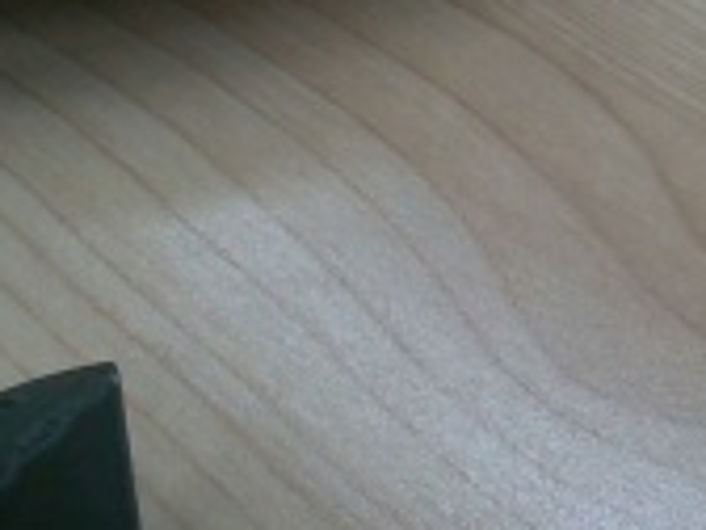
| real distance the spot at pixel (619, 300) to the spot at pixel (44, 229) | 73 millimeters |
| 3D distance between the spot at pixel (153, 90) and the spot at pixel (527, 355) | 65 millimeters |
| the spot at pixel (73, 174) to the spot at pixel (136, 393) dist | 34 millimeters |
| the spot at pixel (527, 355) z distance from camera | 105 millimeters |
